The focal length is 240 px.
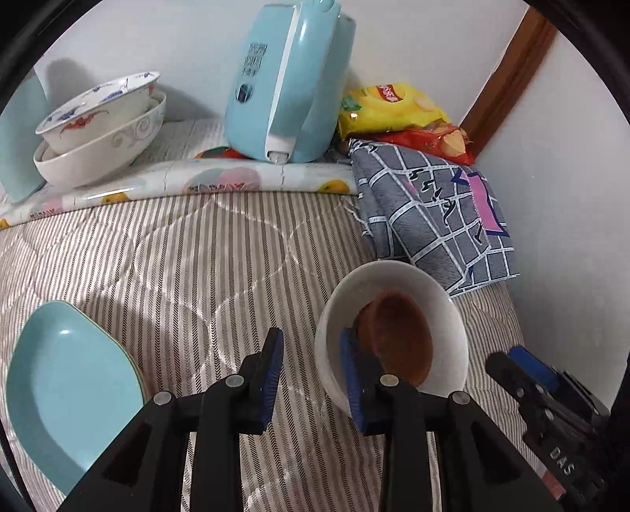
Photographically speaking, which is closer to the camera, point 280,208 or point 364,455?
point 364,455

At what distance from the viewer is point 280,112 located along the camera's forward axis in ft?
0.55

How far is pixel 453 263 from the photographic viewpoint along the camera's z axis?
0.19 metres

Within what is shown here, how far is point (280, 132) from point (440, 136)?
23.2 cm

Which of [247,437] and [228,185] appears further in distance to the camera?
[228,185]

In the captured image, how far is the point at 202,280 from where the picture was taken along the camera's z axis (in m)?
0.19

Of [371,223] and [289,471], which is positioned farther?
[371,223]

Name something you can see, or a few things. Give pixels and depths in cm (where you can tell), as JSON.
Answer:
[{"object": "pale blue plate", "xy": [67, 386]}, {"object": "pale blue kettle", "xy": [284, 79], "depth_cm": 13.9}]

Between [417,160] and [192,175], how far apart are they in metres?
0.24

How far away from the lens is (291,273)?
21.1cm

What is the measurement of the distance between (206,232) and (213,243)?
1.3 cm

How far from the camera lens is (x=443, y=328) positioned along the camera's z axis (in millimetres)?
170

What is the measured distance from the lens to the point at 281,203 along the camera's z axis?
9.70 inches

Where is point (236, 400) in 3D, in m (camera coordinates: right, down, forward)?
(-0.024, 0.042, 0.070)

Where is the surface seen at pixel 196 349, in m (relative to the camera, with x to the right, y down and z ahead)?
(-0.085, 0.056, 0.160)

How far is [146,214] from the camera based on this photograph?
198mm

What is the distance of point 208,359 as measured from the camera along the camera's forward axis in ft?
0.52

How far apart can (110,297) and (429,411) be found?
0.23m
